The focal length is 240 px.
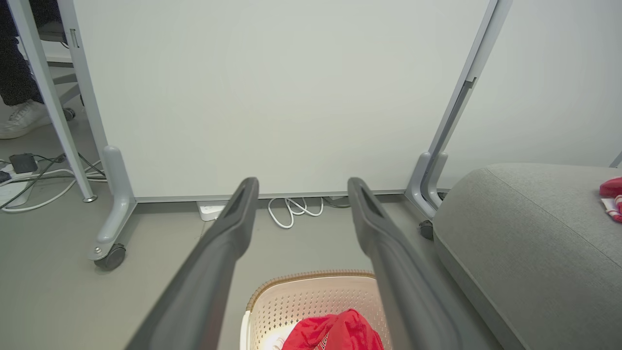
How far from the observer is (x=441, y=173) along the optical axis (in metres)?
0.910

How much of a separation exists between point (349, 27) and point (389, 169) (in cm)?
47.4

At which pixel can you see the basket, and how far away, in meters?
(311, 296), 0.474 meters

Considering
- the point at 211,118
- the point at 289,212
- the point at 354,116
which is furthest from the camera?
the point at 289,212

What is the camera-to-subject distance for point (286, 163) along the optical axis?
28.63 inches

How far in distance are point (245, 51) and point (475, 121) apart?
769 mm

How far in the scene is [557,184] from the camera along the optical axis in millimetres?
473

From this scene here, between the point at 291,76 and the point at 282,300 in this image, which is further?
the point at 291,76

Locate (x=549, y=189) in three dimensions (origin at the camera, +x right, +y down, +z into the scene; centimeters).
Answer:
(48.4, 4.4, 46.1)

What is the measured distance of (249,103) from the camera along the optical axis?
1.994 ft

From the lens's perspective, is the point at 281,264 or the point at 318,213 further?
the point at 318,213

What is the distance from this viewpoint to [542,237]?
409mm

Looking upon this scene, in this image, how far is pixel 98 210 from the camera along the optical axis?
71.6 centimetres

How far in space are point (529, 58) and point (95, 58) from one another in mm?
1174

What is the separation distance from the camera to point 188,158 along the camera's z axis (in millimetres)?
650

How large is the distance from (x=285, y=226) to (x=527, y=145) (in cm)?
99.9

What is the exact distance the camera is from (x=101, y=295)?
50.6 centimetres

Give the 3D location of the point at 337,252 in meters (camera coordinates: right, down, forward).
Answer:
(0.082, 0.251, 0.708)
